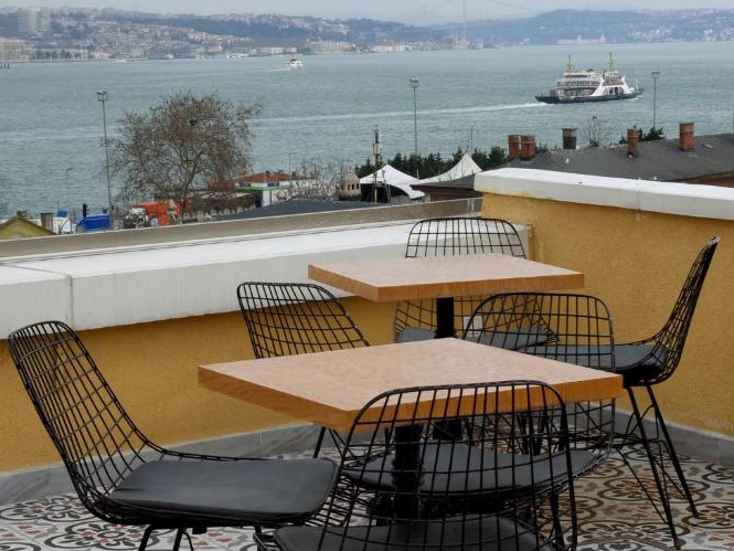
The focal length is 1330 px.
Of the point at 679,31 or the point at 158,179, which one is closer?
the point at 158,179

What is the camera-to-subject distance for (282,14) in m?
7.13

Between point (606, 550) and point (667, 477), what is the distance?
97 cm

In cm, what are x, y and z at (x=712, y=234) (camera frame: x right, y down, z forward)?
(148, -18, 569)

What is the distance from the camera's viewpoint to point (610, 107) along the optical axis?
36.3ft

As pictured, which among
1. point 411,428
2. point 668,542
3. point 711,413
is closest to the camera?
point 411,428

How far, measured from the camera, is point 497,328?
5.53 meters

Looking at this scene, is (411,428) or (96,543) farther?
(96,543)

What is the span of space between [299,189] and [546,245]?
134 centimetres

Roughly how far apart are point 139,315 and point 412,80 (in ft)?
10.8

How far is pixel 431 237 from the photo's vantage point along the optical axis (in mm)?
6555

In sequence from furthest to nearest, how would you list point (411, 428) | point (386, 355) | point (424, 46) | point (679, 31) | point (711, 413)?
point (679, 31)
point (424, 46)
point (711, 413)
point (386, 355)
point (411, 428)

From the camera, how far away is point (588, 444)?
499 cm

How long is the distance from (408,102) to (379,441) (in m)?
4.06

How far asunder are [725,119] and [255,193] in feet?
41.3

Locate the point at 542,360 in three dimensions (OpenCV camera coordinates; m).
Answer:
(0.47, 0.23, 3.53)

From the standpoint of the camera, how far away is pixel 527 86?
996 cm

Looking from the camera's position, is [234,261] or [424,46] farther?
[424,46]

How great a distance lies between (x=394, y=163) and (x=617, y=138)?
16.8 feet

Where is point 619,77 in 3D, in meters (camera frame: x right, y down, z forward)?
(2.20, -1.72, 11.56)

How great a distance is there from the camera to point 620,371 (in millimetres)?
4692

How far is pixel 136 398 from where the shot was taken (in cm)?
578

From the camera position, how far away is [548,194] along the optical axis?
21.2ft
